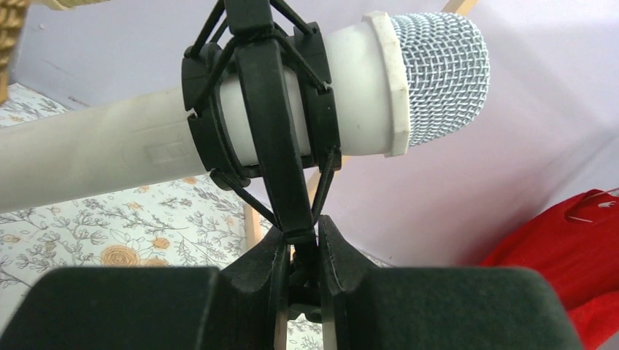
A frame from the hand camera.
The white microphone within 110 mm of the fingers' ends? True or false?
Answer: true
